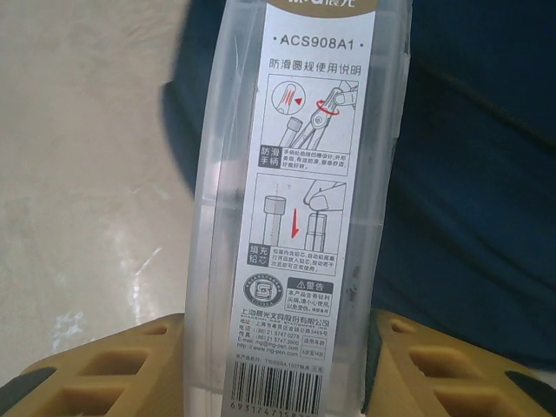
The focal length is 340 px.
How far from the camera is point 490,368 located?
2.50 inches

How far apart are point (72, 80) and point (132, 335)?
0.258m

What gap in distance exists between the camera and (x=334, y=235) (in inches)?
3.45

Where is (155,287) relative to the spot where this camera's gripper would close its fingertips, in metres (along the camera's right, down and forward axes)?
(-0.076, 0.017, 0.121)

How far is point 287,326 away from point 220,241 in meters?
0.028

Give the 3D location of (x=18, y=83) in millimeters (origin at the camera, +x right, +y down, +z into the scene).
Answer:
(-202, -96, 266)

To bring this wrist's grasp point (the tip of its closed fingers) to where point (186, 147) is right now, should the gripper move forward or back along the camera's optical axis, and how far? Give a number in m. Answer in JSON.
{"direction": "forward", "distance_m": 0.145}

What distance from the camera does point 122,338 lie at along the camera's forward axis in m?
0.076

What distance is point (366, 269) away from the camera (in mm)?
85

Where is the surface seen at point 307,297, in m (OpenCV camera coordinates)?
(0.008, 0.023, 0.088)

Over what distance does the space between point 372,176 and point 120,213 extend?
194mm

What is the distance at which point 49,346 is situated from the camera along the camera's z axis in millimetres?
211

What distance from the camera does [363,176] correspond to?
0.285 ft

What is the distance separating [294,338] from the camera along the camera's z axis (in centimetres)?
8.7

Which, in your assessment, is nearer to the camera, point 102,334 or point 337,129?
point 337,129

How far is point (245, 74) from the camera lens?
87 millimetres

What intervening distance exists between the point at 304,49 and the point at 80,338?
217 millimetres

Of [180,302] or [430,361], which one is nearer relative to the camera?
[430,361]

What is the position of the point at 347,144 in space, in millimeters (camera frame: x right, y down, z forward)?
(18, -16, 87)

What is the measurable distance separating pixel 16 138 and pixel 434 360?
0.303 m

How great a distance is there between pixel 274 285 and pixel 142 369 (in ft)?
0.121

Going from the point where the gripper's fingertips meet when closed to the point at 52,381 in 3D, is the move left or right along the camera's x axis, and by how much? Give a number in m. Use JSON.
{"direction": "left", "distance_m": 0.040}

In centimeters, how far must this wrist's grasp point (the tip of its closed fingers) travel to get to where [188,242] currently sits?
13.9

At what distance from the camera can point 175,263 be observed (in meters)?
0.218
